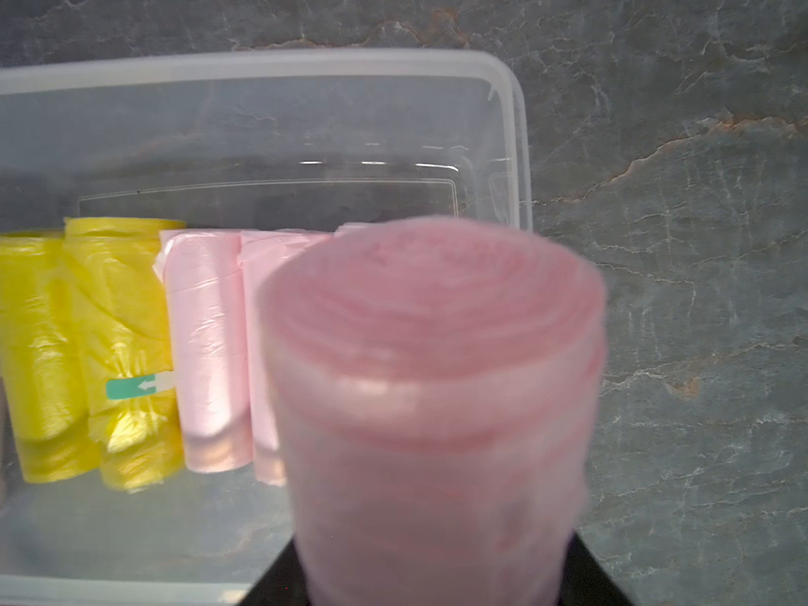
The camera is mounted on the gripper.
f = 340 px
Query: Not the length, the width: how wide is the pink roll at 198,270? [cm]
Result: about 3.9 centimetres
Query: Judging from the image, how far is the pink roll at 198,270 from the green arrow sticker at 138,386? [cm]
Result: about 6.7 centimetres
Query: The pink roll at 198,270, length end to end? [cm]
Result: about 12.1 centimetres
